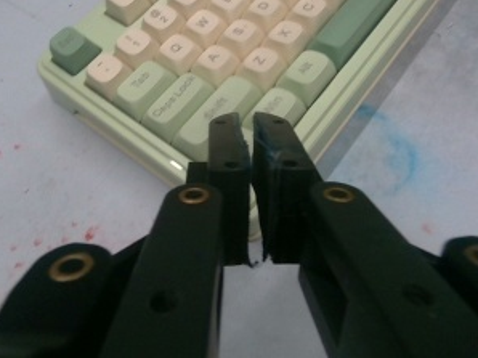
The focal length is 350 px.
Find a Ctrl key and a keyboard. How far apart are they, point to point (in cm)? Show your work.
Ctrl key: pixel (76, 50), depth ≈ 16.4 cm
Keyboard: pixel (198, 47), depth ≈ 16.3 cm
Offset in the image plane ≈ 5.8 cm
Depth offset = 16.4 - 16.3 = 0.1 cm
Total distance = sqrt(offset in the image plane^2 + depth offset^2) = sqrt(5.8^2 + 0.1^2) = 5.8 cm
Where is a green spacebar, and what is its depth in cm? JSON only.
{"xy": [358, 16], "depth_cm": 15.5}
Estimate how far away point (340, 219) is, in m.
0.070
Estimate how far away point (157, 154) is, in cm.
14.6
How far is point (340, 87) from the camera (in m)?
0.147
